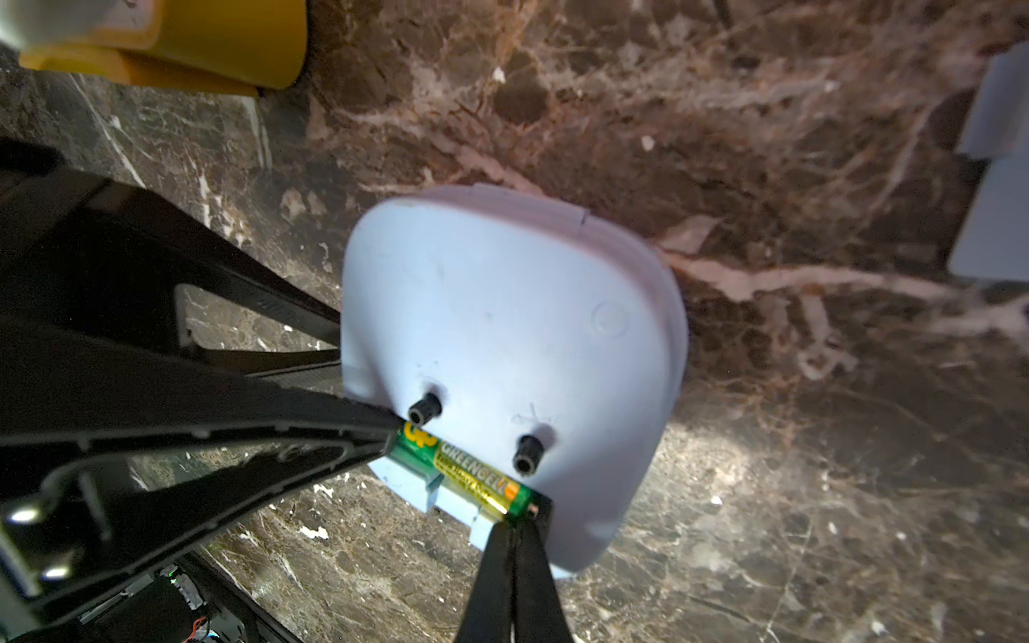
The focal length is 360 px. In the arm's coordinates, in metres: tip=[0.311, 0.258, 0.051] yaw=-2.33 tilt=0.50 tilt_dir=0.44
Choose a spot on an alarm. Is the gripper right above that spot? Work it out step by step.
Alarm: at (500, 312)
Spot straight below the gripper: (563, 450)
Error right in the image ≈ -0.001 m
Error up in the image ≈ 0.058 m
Image right, in the arm's axes = (cos(yaw), sin(yaw)) = (cos(-2.33), sin(-2.33)) = (-0.688, -0.725)
Image up, in the arm's axes = (-sin(yaw), cos(yaw)) = (0.725, -0.688)
Move = error right × image right + error up × image up = -0.001 × (-0.688, -0.725) + 0.058 × (0.725, -0.688) = (0.043, -0.039) m
Goal = tip + move = (0.311, 0.258) + (0.043, -0.039) = (0.354, 0.219) m
Length of the move = √(0.043² + (-0.039)²) = 0.058 m
Lined up (within 0.02 m)? 0.058 ≥ 0.02, so no
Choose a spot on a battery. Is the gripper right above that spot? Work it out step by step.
Battery: at (461, 466)
Spot straight below the gripper: (563, 450)
Error right in the image ≈ -0.015 m
Error up in the image ≈ 0.016 m, ignoring height (the point only appears below the landing spot because of the viewpoint)
Image right, in the arm's axes = (cos(yaw), sin(yaw)) = (cos(-2.33), sin(-2.33)) = (-0.688, -0.725)
Image up, in the arm's axes = (-sin(yaw), cos(yaw)) = (0.725, -0.688)
Move = error right × image right + error up × image up = -0.015 × (-0.688, -0.725) + 0.016 × (0.725, -0.688) = (0.022, 0.000) m
Goal = tip + move = (0.311, 0.258) + (0.022, 0.000) = (0.333, 0.258) m
Length of the move = √(0.022² + 0.000²) = 0.022 m
Lined up (within 0.02 m)? 0.022 ≥ 0.02, so no
